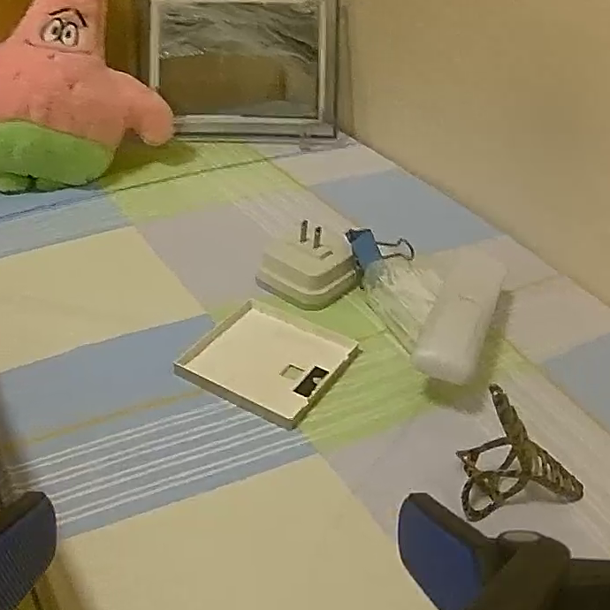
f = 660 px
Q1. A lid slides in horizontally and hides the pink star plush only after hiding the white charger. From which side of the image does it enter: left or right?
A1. Right

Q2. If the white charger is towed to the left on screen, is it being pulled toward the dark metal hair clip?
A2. No

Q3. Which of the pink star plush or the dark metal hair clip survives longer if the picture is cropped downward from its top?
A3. The dark metal hair clip

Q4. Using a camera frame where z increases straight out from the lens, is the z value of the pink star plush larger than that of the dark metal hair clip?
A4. Yes

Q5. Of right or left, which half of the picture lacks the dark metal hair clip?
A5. Left

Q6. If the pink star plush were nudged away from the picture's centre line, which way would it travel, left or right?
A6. Left

